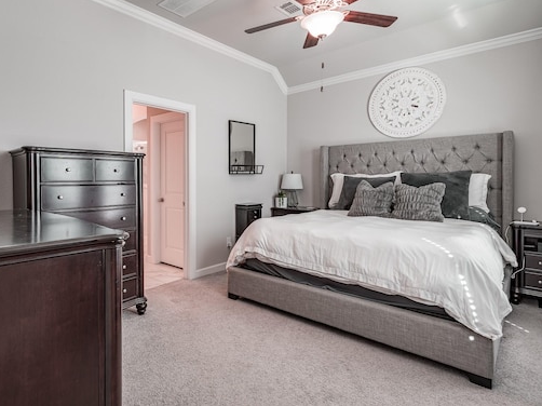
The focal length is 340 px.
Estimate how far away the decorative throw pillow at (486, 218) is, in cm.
335.4
